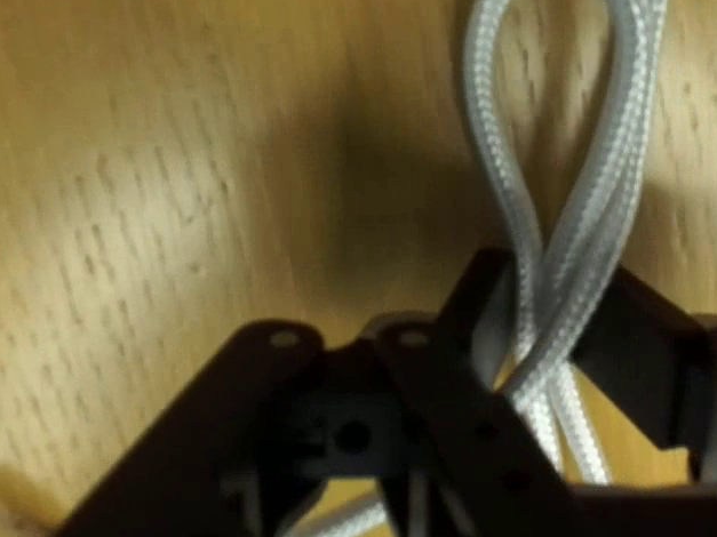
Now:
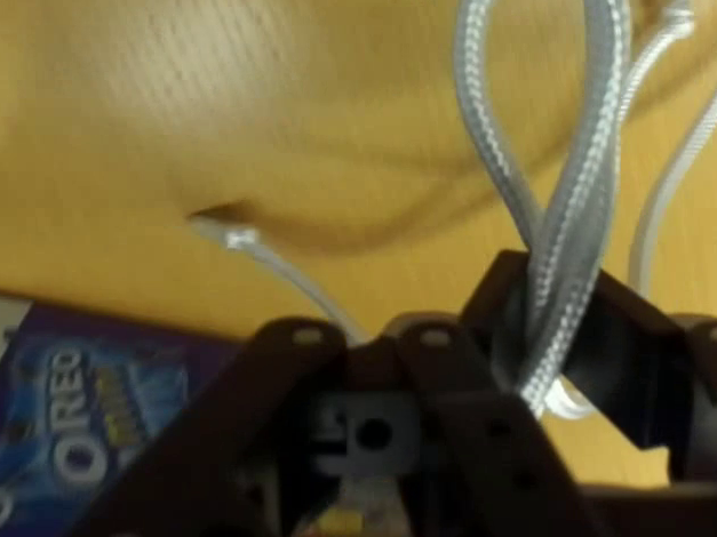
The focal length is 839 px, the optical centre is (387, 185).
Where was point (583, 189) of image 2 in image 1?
moved
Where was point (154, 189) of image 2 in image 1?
out of view
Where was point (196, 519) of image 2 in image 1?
on the gripper
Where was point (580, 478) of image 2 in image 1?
on the gripper
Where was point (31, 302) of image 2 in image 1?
out of view
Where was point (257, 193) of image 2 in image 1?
out of view
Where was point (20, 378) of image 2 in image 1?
out of view
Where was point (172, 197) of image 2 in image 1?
out of view
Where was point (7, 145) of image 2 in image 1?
out of view
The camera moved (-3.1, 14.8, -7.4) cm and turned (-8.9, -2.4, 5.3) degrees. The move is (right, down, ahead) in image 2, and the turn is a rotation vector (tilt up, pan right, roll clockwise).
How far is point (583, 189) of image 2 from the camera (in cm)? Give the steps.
Match in image 1: it moved, so can't triangulate
Estimated depth: about 14.5 cm
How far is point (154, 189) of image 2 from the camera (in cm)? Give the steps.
Match in image 1: out of view, so can't triangulate
Estimated depth: about 30.5 cm
